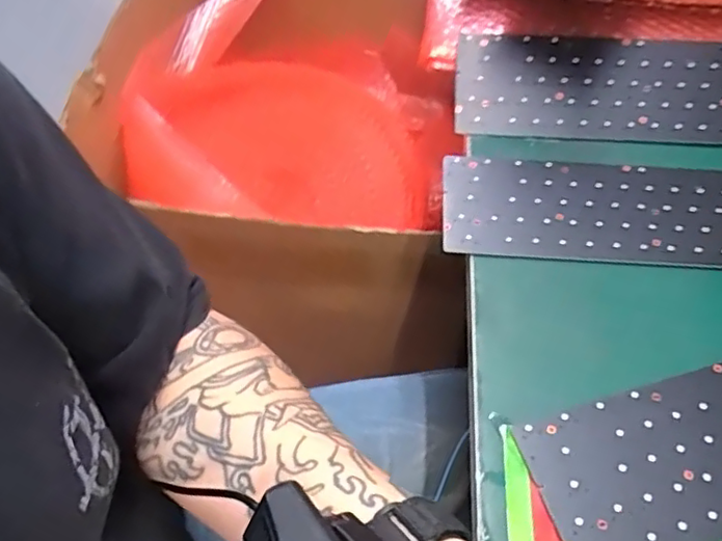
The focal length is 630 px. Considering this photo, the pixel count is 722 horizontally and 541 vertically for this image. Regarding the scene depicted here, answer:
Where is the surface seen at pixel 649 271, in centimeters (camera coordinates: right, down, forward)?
(20.4, 0.1, 44.1)

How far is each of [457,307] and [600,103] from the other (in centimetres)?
26.7

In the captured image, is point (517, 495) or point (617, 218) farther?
point (617, 218)

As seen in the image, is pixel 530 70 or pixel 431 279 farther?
pixel 431 279

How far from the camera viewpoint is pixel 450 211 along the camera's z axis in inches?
18.37

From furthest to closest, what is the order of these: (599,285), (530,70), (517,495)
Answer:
1. (530,70)
2. (599,285)
3. (517,495)

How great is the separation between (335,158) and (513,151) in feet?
1.566

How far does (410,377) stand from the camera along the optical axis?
595 mm

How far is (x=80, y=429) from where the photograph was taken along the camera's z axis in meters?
0.241

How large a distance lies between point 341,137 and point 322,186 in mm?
87

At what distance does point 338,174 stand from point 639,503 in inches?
26.86

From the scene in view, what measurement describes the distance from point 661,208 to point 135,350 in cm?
38.2

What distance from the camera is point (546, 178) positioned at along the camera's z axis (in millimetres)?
488

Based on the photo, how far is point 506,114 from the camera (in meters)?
0.520

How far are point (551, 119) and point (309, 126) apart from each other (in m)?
0.516

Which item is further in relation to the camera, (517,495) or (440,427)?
(440,427)

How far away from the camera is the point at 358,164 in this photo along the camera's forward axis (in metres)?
0.938

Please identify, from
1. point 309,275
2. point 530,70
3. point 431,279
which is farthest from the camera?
point 309,275

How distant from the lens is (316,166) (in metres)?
0.947

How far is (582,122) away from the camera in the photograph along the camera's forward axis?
1.706 ft

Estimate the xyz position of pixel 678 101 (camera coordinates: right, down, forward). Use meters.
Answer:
(0.265, -0.140, 0.526)

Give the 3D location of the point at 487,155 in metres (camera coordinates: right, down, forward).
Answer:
(0.101, -0.091, 0.502)

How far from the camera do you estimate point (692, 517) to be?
338 millimetres
